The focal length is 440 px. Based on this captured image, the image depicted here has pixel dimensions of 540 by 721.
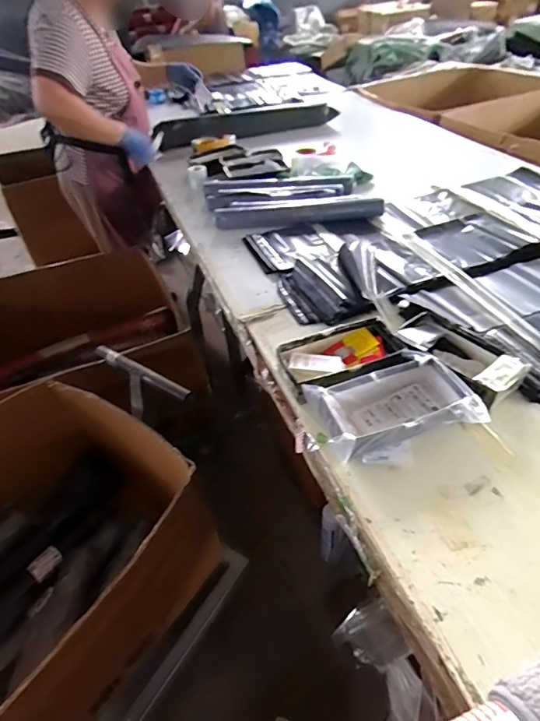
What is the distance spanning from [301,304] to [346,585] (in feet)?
2.427

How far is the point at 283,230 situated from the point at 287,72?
1.412 m

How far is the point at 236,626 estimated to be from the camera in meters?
1.268

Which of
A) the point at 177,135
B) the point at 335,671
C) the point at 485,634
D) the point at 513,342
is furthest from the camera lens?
the point at 177,135

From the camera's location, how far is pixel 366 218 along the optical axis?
1.167 meters

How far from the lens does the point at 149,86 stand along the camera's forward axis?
1466 mm

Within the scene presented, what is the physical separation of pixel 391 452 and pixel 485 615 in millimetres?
240

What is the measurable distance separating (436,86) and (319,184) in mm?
1334

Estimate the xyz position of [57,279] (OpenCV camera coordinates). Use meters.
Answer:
(-0.682, -0.258, 1.400)

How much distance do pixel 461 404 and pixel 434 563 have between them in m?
0.238

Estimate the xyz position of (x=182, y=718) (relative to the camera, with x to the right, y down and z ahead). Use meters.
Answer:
(-0.229, 0.937, 1.145)

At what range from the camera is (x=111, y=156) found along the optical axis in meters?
1.335

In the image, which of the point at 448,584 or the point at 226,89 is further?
the point at 226,89

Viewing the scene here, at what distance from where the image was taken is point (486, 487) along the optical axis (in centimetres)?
63.8

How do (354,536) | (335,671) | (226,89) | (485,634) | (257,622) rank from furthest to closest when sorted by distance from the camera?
1. (226,89)
2. (257,622)
3. (335,671)
4. (354,536)
5. (485,634)

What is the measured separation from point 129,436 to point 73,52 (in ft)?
4.348

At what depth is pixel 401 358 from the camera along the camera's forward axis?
0.762 meters

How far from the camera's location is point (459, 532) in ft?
1.955

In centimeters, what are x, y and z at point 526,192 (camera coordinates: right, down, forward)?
(74.1, -48.4, 126.2)

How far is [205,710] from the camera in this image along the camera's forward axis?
3.770ft

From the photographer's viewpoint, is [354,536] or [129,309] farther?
[129,309]

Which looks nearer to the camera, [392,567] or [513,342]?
[392,567]

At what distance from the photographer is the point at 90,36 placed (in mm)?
1469
